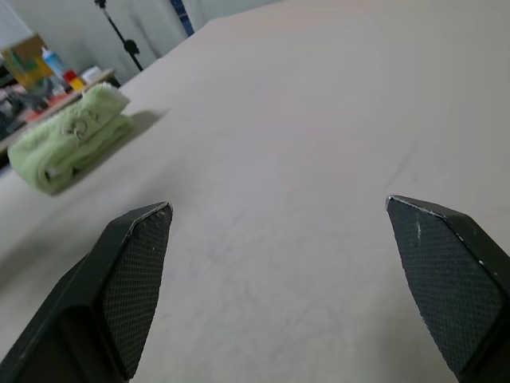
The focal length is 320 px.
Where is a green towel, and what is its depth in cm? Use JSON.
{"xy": [62, 145], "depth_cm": 37.3}
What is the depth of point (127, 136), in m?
0.424
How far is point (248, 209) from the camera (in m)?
0.209
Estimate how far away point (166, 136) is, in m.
0.367
